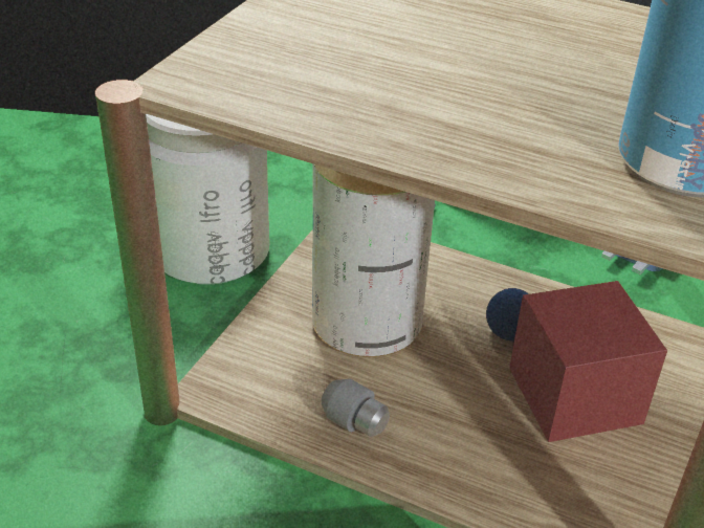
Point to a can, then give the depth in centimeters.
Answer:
[368,263], 51.7 centimeters

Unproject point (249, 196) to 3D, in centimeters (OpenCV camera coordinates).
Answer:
(-6.1, -4.1, 59.0)

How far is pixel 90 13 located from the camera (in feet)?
3.116

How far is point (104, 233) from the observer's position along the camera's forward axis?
662 mm

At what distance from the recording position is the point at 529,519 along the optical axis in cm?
48.2

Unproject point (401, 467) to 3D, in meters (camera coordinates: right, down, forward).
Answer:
(0.026, 0.105, 0.505)

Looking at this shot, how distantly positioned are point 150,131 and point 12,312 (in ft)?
0.471

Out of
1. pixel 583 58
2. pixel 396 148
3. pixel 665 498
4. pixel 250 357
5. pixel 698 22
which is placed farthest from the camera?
pixel 250 357

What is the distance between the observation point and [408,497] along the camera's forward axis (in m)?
0.490

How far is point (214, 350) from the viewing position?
1.862 ft

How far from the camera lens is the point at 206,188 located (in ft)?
1.871

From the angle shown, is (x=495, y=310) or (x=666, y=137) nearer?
(x=666, y=137)

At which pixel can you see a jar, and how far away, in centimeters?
(209, 202), 57.7 centimeters

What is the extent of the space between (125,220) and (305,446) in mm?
155

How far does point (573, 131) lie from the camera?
40.1cm

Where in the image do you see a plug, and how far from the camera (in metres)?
(354,408), 0.509 metres

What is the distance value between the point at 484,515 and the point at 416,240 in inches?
5.71

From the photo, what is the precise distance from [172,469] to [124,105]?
0.199 metres

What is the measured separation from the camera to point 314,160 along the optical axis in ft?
1.274

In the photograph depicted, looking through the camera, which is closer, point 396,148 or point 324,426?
point 396,148

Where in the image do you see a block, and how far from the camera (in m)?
(586, 359), 0.489 m
